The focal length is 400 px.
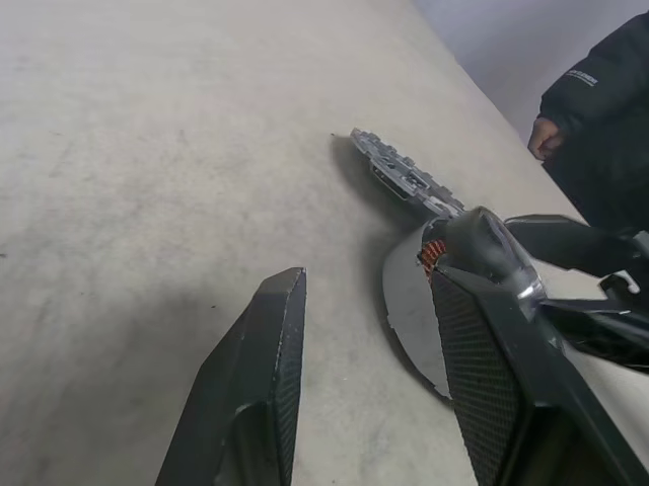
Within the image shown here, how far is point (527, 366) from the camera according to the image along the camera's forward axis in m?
0.062

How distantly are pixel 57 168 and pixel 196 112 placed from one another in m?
0.071

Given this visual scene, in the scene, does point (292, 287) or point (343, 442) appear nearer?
point (292, 287)

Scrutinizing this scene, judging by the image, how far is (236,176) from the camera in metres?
0.172

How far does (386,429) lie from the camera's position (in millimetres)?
137

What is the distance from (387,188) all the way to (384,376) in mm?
123

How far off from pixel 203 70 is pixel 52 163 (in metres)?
0.104

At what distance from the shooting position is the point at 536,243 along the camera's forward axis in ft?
0.680

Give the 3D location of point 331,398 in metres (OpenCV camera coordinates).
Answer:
(0.001, 0.050, 0.131)

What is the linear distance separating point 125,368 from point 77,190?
59mm

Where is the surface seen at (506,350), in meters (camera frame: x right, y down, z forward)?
(0.029, 0.017, 0.064)

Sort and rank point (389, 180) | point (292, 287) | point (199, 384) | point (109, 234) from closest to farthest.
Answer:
point (199, 384) < point (292, 287) < point (109, 234) < point (389, 180)

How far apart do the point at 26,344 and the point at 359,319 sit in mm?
109

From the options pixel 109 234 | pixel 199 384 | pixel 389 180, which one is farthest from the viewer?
pixel 389 180

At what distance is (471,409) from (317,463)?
2.28 inches

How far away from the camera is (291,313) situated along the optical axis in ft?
0.273

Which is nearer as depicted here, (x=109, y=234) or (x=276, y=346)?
(x=276, y=346)

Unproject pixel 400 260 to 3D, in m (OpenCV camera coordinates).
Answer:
(0.032, 0.006, 0.177)

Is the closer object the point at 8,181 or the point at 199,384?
the point at 199,384

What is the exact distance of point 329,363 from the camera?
5.46 inches

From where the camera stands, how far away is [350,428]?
0.128m

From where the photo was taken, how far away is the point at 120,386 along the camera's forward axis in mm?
99

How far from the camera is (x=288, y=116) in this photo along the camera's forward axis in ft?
0.739
